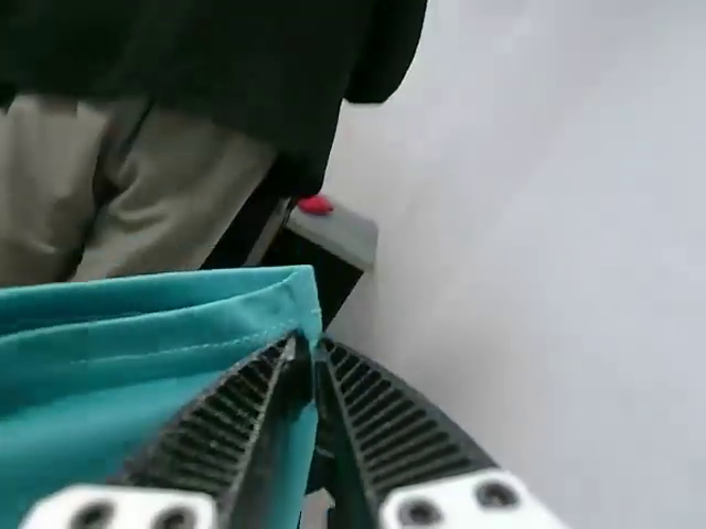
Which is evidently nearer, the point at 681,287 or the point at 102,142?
the point at 102,142

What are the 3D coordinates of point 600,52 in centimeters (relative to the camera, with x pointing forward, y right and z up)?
(108.8, 55.0, 44.5)

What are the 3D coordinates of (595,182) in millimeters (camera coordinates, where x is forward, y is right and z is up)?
(951, 470, 143)

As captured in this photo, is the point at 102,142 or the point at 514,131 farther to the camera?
the point at 514,131

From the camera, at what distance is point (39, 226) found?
60.3 cm

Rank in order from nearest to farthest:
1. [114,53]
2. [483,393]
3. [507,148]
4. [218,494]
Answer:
[218,494], [114,53], [483,393], [507,148]

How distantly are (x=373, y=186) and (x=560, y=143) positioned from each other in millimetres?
637

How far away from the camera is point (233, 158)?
59.6 cm

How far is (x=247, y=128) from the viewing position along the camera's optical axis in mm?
570

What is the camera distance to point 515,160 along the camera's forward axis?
3.803ft

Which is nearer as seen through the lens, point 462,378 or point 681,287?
point 681,287

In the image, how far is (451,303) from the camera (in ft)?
3.75

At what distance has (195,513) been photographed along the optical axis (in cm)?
7.1

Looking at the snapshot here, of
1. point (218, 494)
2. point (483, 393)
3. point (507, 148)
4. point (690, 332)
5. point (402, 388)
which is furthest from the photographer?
point (507, 148)

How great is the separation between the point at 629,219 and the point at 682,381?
11.73 inches

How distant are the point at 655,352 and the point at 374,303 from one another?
762mm

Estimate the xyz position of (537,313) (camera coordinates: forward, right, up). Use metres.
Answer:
(0.930, 0.354, -0.103)

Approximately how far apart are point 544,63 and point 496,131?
191mm

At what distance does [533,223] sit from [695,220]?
317mm

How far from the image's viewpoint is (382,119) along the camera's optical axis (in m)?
1.72

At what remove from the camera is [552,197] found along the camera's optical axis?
40.25 inches

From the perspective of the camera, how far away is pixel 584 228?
0.93 m

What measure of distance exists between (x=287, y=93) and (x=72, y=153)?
0.25 metres
